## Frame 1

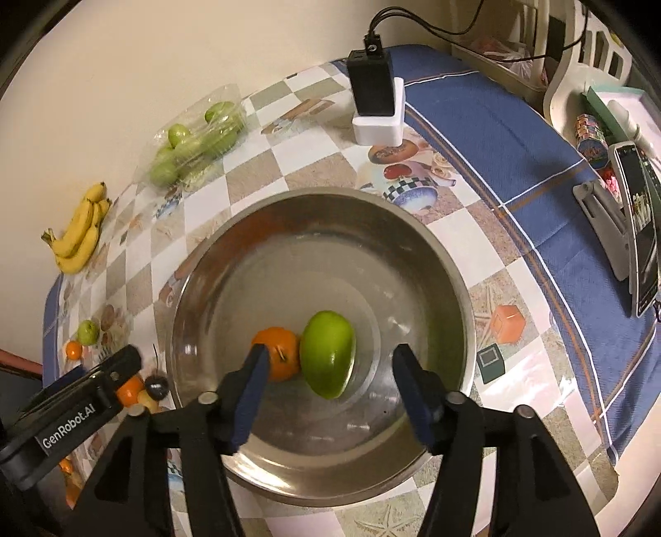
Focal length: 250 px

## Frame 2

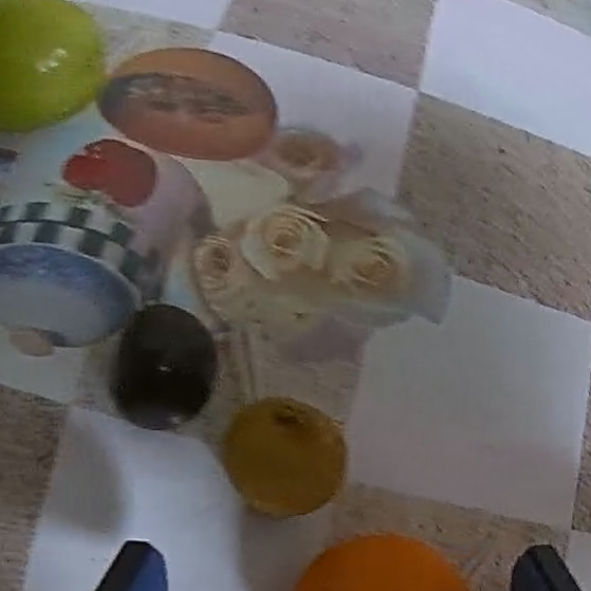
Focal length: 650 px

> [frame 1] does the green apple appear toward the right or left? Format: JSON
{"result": "left"}
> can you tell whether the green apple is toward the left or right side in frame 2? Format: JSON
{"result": "left"}
